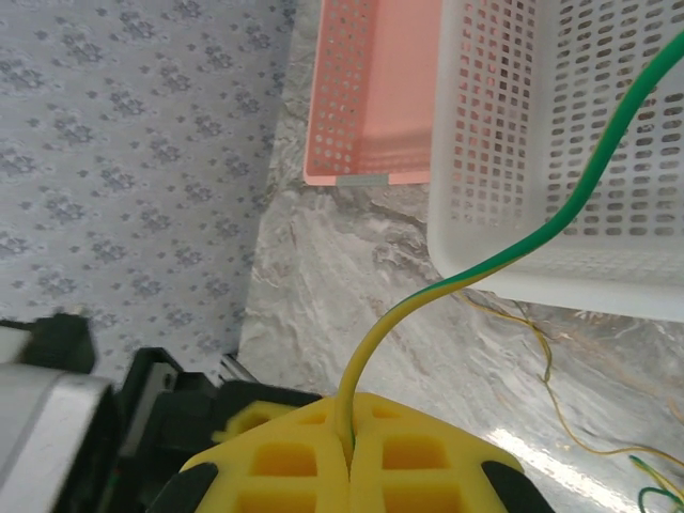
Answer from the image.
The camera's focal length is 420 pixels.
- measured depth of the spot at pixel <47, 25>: 55.9 centimeters
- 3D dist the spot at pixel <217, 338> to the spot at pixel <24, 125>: 46.7 centimeters
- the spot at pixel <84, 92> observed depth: 60.0 centimeters
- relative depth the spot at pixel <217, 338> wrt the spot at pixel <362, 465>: 76.2 centimeters
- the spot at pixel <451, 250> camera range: 31.9 centimeters
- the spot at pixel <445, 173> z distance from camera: 32.5 centimeters
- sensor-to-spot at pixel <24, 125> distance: 56.7 centimeters
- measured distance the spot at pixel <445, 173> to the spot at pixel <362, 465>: 29.0 centimeters
